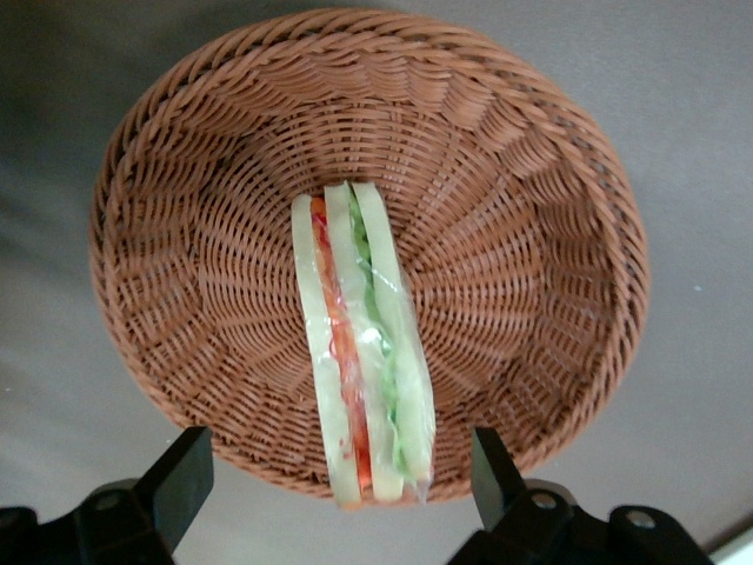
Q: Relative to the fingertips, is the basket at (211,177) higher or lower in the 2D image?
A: In the 2D image, the basket at (211,177) appears higher than the fingertips.
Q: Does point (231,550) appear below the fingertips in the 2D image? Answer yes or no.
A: Yes.
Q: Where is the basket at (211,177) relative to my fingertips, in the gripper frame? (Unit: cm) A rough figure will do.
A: Move the gripper 8 centimeters to the left, 10 centimeters up and 11 centimeters forward.
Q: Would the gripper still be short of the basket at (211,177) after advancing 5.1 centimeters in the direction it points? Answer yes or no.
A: yes
